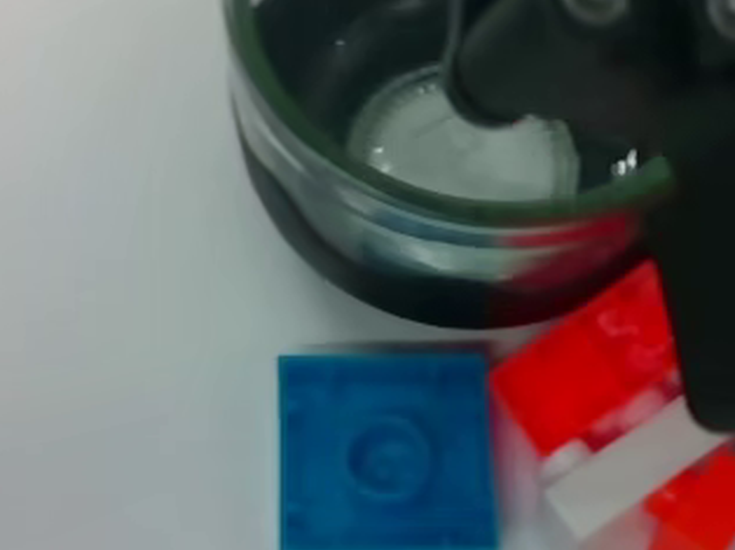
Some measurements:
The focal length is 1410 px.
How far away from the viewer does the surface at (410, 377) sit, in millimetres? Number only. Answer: 212
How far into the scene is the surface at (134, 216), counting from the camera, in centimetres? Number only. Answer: 23.4
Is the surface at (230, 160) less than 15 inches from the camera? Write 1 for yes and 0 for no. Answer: 1
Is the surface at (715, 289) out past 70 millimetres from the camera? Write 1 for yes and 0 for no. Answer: 1
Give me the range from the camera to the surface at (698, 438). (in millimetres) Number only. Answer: 206
